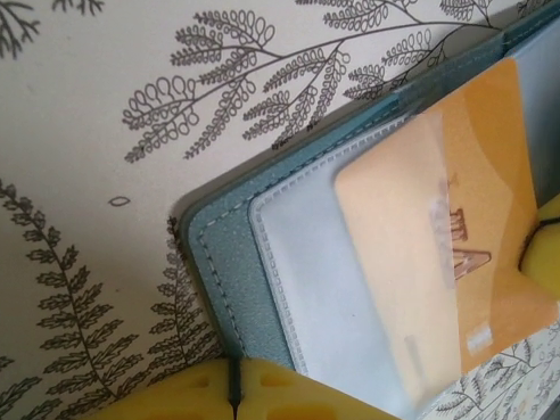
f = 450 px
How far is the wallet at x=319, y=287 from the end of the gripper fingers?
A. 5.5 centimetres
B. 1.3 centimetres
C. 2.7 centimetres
C
